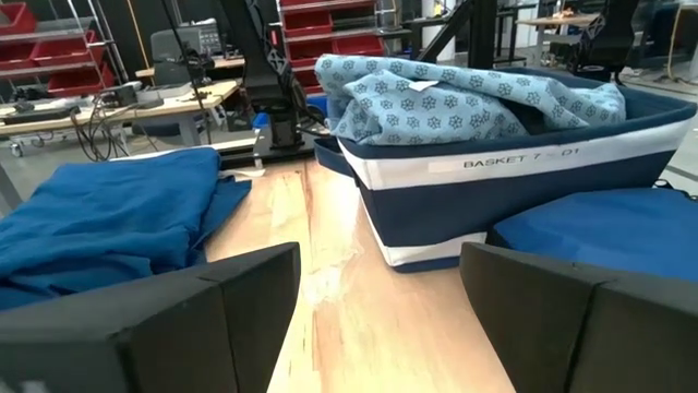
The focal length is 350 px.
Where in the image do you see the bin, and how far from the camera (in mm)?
[513,186], 257 mm

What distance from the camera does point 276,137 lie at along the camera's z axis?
630 millimetres

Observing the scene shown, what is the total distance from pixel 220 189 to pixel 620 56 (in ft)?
2.427

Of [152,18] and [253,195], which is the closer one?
[253,195]

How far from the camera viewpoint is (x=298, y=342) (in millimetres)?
277

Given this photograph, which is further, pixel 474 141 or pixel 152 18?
pixel 152 18

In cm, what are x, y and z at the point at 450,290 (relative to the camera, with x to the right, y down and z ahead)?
(8.7, 8.0, 30.8)

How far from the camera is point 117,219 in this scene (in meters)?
0.393

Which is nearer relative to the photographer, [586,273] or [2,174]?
[586,273]

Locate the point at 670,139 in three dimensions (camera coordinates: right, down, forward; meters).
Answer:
(0.221, -0.042, 0.243)

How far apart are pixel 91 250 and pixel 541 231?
38.9 cm

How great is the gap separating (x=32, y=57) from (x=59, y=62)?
21.9cm

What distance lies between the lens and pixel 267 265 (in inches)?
3.35

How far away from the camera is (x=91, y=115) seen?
5.342 feet

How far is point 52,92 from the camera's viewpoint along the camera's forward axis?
135.18 inches

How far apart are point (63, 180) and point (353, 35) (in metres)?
3.323

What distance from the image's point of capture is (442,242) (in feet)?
0.986

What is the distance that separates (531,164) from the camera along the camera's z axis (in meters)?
0.244
